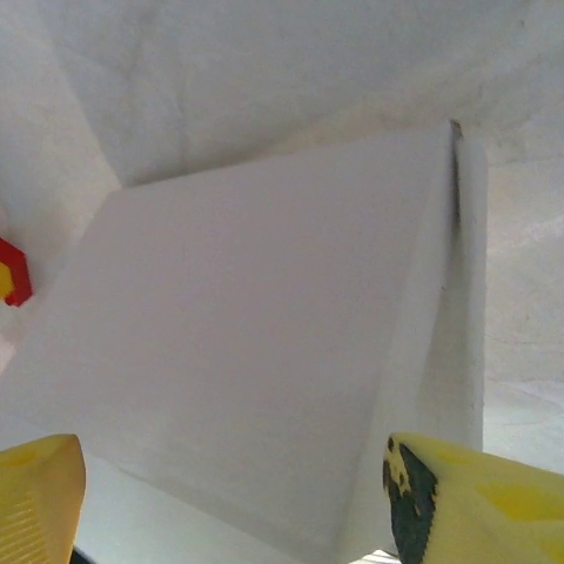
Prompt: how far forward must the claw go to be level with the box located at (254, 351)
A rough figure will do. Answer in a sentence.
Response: The box located at (254, 351) lies ahead of the gripper tips, along the gripper axis, by 4 cm.

